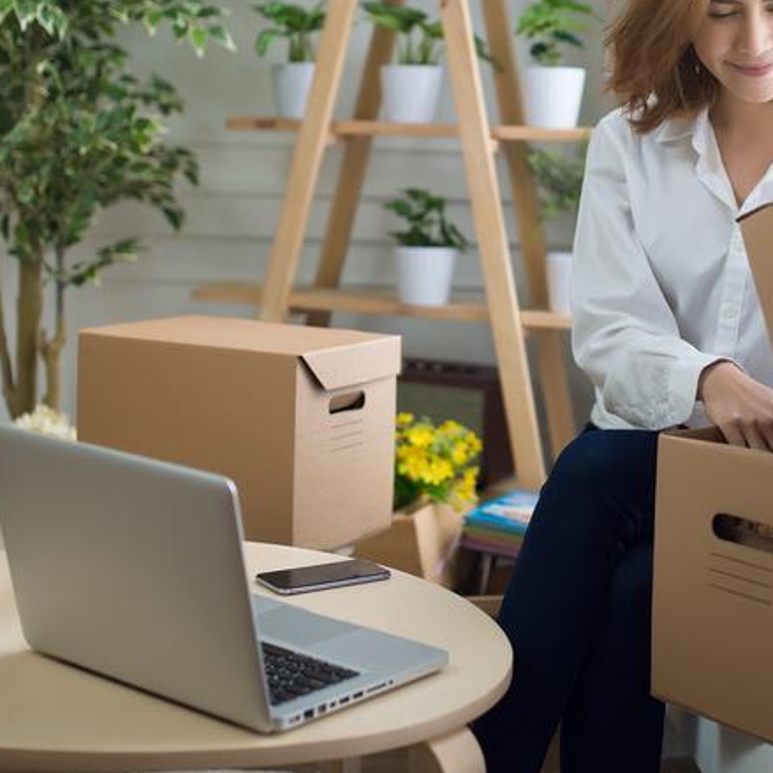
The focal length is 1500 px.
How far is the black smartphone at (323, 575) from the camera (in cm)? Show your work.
Edges: (261, 586), (385, 566)
Real size parallel to the image plane ≈ 12.7 cm
Size in the image = √((385 - 261)² + (586 - 566)²) = 126 px
Depth = focal length · real size / size in the image = 1500 · 12.7 / 126 = 151.2 cm
